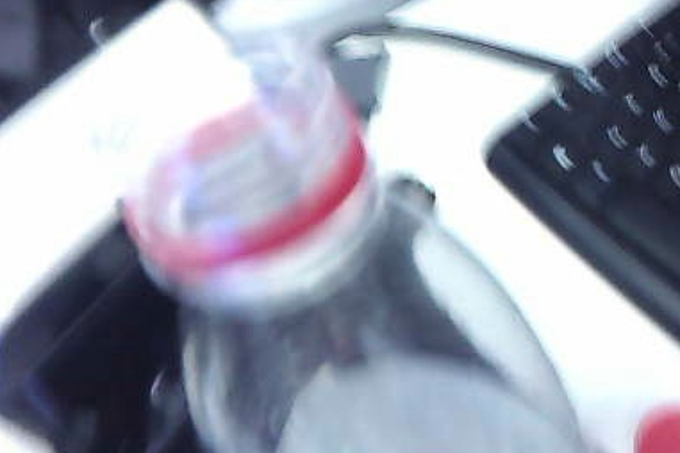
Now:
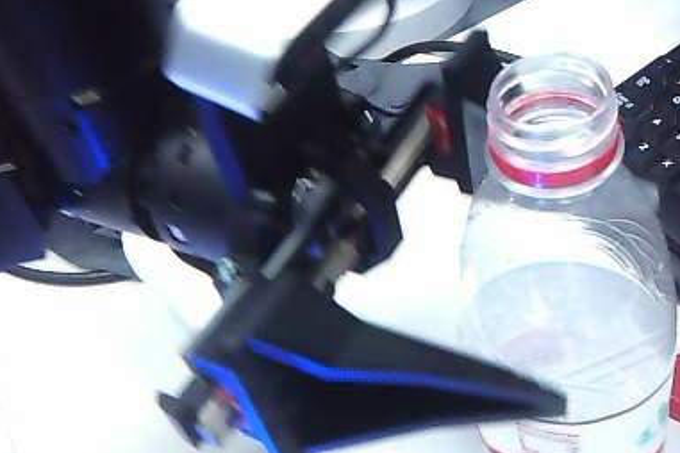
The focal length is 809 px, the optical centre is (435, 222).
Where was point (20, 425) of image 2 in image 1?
out of view
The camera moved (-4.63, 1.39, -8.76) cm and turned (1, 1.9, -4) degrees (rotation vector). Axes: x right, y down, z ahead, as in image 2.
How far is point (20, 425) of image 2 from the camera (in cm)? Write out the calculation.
Same point in image 1: out of view, so can't triangulate
Depth by eye ≈ 47.6 cm
